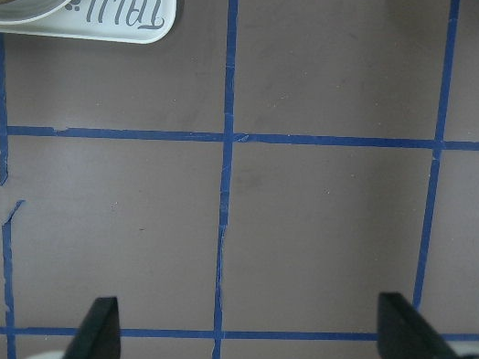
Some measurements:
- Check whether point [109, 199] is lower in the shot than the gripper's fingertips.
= No
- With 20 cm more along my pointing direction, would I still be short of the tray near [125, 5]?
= Yes
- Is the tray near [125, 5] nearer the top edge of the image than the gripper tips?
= Yes
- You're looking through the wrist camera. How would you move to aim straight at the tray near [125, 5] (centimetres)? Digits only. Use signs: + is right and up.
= [-10.4, 17.7]
